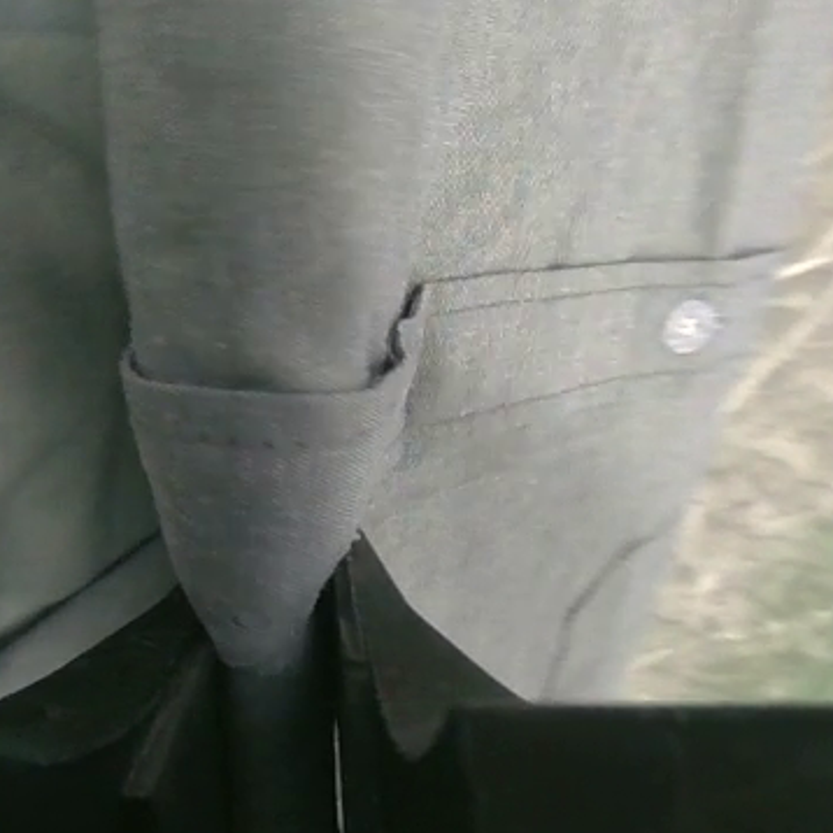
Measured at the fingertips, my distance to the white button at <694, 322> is 16.7 cm.
